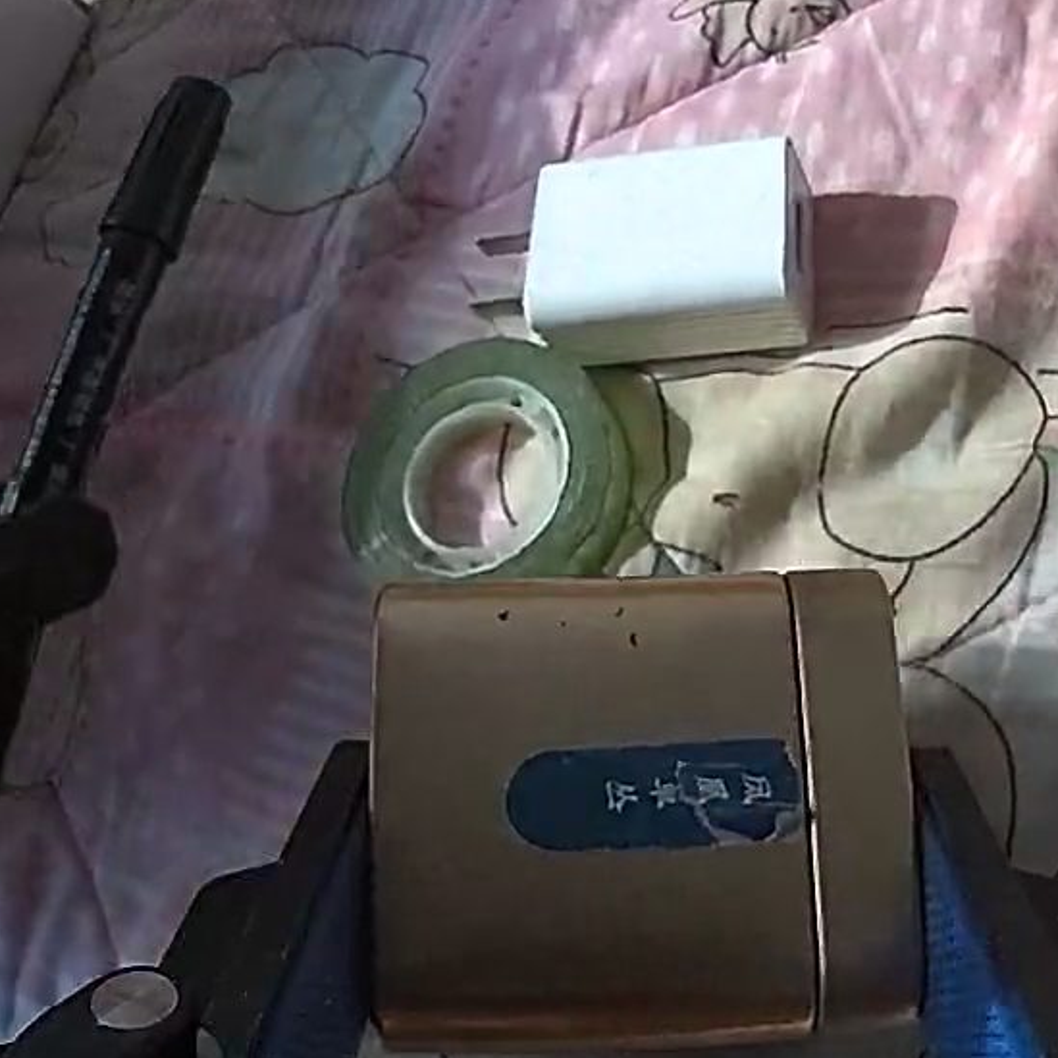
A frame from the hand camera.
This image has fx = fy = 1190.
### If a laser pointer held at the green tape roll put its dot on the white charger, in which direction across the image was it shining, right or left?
right

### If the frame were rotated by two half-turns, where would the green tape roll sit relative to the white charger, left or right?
left

